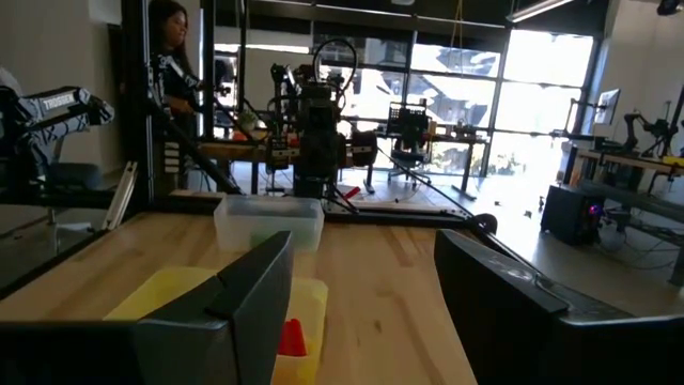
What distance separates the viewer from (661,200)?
2.831m

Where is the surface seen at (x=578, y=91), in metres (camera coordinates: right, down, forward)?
(3.135, -1.306, 4.558)

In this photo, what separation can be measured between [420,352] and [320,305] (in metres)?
0.124

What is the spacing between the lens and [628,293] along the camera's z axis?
2.316 m

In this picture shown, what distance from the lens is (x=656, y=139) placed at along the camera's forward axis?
312.3cm

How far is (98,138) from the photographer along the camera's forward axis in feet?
9.570

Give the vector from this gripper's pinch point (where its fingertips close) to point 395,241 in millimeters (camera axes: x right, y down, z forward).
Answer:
(100, 81, 587)

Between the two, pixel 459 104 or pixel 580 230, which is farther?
pixel 459 104

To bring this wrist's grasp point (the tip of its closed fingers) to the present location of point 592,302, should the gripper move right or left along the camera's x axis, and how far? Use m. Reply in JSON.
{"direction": "right", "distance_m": 0.037}

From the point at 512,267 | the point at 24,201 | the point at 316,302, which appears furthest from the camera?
the point at 24,201

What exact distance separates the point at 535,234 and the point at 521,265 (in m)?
3.765

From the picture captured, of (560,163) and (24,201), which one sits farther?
(560,163)

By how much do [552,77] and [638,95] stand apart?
0.953 m

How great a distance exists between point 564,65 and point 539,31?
0.564 metres

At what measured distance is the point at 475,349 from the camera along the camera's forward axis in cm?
8.8

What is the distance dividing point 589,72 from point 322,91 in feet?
17.198

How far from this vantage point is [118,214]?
0.654 m

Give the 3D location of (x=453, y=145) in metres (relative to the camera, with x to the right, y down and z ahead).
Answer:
(1.459, -0.577, 4.498)

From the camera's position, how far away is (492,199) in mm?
4073

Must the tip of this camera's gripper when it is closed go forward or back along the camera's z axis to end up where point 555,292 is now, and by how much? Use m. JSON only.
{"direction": "back", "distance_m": 0.041}

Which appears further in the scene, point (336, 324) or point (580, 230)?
point (580, 230)

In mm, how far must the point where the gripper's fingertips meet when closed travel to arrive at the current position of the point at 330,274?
446

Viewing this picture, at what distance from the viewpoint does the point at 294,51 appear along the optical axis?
424.3 cm

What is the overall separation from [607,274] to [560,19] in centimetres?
342.2

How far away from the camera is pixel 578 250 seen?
3.017 metres

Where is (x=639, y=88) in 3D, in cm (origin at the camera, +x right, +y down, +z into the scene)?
(339.8, -116.3, 393.2)

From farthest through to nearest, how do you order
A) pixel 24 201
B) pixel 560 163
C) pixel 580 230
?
1. pixel 560 163
2. pixel 580 230
3. pixel 24 201
